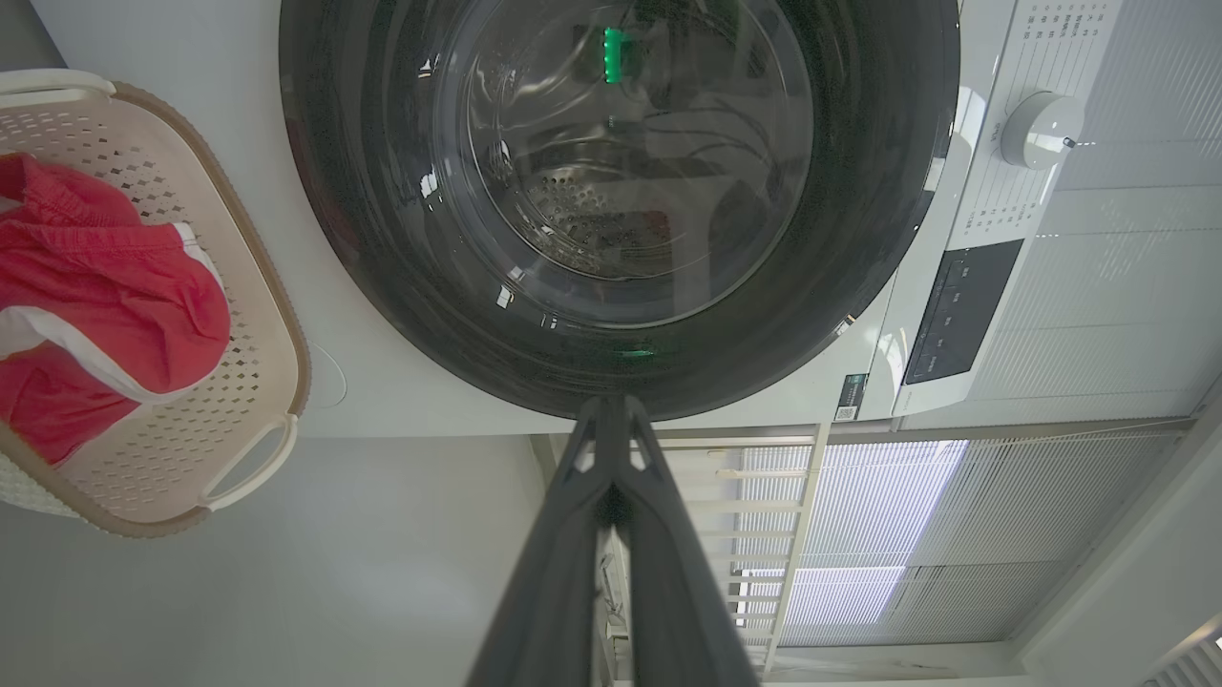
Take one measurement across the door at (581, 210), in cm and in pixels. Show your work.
Actual size ≈ 49.0 cm
Edges: (313, 210), (926, 210)
Apparent size = 926 - 313 = 613 px
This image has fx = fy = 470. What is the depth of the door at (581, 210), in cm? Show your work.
Distance = focal length × actual size / apparent size = 470 × 49.0 / 613 = 37.6 cm
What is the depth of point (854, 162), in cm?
35.0
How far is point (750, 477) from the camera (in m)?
1.835
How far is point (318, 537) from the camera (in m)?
0.665
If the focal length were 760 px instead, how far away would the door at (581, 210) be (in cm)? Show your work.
Distance = focal length × actual size / apparent size = 760 × 49.0 / 613 = 60.8 cm
